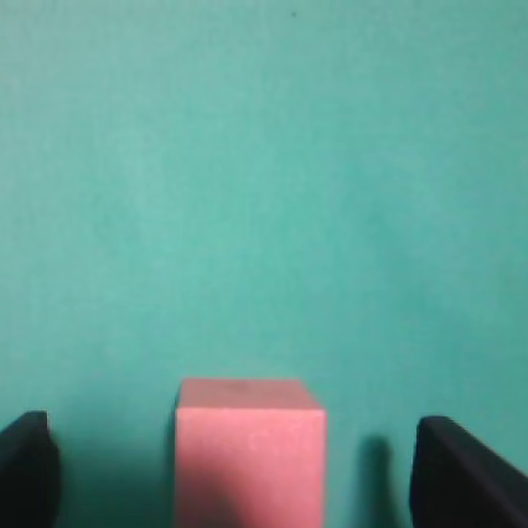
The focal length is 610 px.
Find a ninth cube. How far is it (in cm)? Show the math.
Location: (248, 467)
Endpoints: (175, 469), (325, 469)
Apparent span = 325 − 175 = 150 px
Physical span ≈ 3.0 cm
Distance from the camera = focal length × physical span ÷ apparent span = 610 × 3.0 ÷ 150 = 12.2 cm
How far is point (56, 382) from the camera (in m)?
0.147
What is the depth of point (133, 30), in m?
0.146
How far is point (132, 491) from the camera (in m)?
0.149
